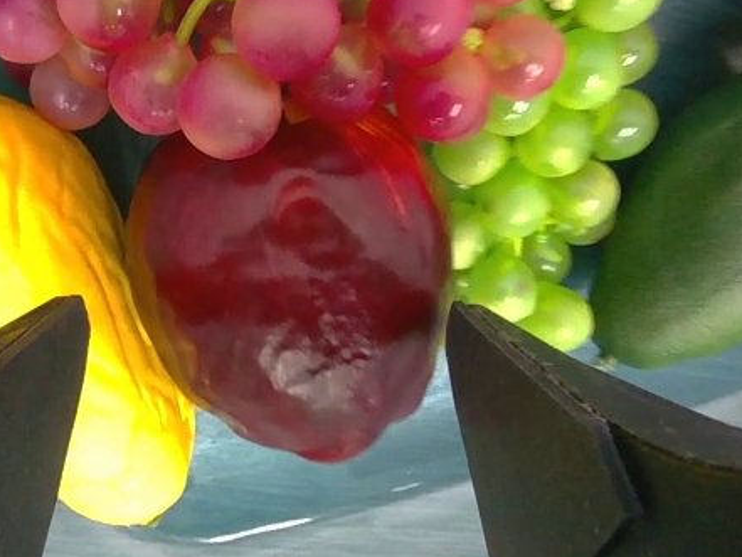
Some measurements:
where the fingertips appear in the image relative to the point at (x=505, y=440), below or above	above
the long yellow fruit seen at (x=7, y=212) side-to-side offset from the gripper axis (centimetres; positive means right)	-5.3
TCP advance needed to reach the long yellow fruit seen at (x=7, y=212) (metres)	0.017
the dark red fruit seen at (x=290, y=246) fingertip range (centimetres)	1.9
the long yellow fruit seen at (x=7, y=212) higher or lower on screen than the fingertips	higher
